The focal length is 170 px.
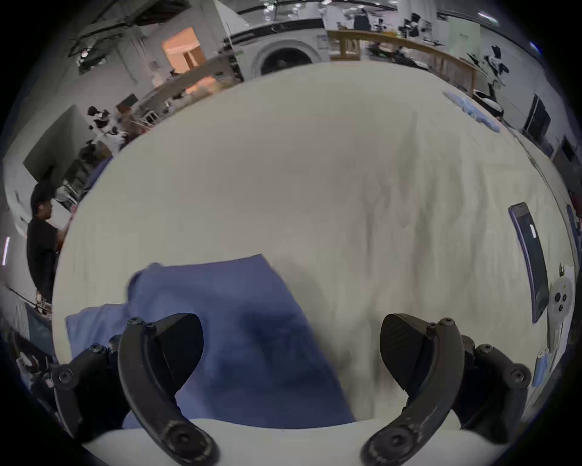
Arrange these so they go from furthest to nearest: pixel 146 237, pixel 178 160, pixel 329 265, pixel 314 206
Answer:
pixel 178 160 > pixel 146 237 > pixel 314 206 > pixel 329 265

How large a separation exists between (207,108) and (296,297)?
1.830ft

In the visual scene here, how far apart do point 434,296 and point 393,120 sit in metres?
0.243

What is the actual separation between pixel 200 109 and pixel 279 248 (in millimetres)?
556

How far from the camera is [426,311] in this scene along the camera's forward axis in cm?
9.4

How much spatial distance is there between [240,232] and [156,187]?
217mm

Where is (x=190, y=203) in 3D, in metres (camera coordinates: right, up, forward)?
(-0.126, 0.037, 0.191)

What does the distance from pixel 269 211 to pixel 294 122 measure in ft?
0.541

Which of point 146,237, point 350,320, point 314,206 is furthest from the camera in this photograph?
point 146,237

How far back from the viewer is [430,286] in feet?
0.330

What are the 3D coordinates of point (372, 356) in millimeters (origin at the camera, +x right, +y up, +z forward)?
(56, -85, 90)

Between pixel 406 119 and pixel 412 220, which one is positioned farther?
pixel 406 119

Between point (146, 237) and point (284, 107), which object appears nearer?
point (146, 237)

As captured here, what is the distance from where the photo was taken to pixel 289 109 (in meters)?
0.256

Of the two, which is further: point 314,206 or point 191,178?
point 191,178

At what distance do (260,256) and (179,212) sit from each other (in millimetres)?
133

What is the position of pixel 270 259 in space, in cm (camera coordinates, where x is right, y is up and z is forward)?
(-1.7, -2.1, 13.8)

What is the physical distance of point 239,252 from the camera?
0.480ft

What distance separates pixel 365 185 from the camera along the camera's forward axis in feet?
0.497

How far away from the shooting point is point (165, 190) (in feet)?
0.727

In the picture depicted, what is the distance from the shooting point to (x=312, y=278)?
0.407 feet

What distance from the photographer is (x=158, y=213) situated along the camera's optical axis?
0.656 feet

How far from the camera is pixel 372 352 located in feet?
0.300
